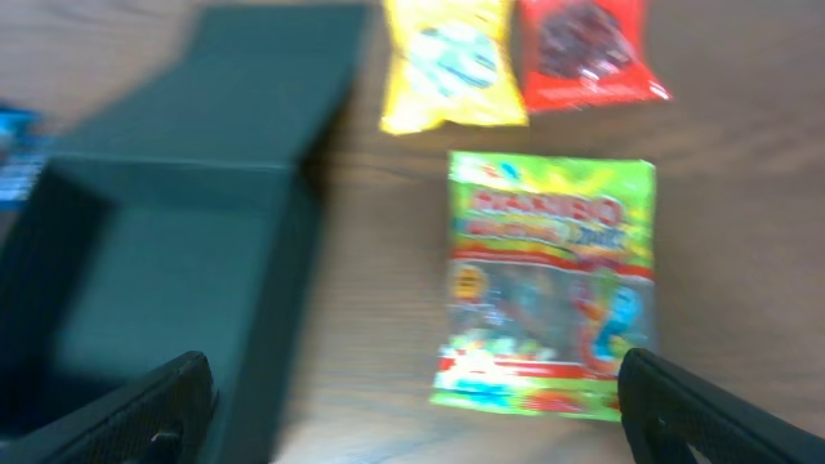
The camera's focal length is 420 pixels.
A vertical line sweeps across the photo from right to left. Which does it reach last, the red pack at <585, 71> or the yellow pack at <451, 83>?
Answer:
The yellow pack.
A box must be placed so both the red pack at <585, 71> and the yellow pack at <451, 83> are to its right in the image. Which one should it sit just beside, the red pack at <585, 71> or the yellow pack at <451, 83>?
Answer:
The yellow pack.
